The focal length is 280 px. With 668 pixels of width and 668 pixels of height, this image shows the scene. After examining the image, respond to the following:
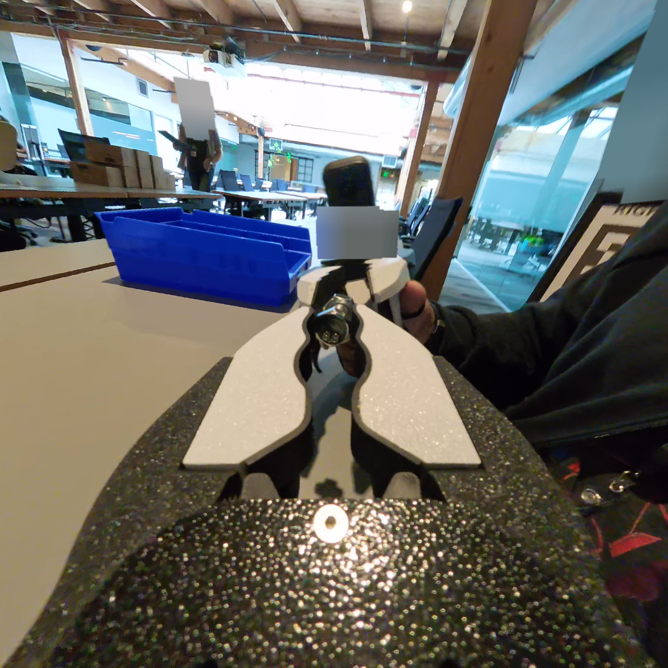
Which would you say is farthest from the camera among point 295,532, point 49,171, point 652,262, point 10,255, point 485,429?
point 49,171

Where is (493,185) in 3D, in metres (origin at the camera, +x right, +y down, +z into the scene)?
(2.575, -2.395, 4.535)

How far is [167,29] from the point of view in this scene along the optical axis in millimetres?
4663

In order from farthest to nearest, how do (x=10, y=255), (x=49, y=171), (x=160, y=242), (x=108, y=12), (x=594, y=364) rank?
(x=108, y=12) → (x=49, y=171) → (x=10, y=255) → (x=160, y=242) → (x=594, y=364)

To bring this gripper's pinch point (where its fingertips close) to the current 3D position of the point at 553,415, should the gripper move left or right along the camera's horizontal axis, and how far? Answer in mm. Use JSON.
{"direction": "right", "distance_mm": 182}

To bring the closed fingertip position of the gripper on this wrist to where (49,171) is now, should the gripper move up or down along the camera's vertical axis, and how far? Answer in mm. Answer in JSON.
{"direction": "up", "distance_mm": 2332}

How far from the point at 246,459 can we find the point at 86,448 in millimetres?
203

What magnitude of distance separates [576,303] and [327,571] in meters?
0.401

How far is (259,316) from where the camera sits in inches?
16.37

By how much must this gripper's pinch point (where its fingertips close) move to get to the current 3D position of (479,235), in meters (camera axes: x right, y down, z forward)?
(2.487, -1.679, 4.655)

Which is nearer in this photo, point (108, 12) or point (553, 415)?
point (553, 415)

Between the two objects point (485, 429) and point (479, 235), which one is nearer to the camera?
point (485, 429)

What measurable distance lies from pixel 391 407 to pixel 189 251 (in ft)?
1.417

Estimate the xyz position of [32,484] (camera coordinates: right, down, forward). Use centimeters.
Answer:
(-17.9, 9.0, 16.7)

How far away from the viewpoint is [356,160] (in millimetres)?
242

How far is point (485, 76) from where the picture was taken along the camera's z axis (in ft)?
4.180

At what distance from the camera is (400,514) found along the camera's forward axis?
5.2 centimetres

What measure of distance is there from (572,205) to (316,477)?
448.9 centimetres

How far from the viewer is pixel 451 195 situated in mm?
1505

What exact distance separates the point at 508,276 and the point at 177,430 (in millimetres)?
4937

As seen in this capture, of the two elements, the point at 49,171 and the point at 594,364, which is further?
the point at 49,171

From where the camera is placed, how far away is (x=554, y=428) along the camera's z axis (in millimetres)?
228

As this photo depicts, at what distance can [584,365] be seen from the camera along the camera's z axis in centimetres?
23.7

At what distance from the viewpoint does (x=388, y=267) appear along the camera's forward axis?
0.177 m

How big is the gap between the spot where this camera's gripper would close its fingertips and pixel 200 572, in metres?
0.112

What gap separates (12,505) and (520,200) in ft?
17.109

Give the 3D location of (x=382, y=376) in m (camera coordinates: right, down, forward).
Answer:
(0.015, 0.014, 0.088)
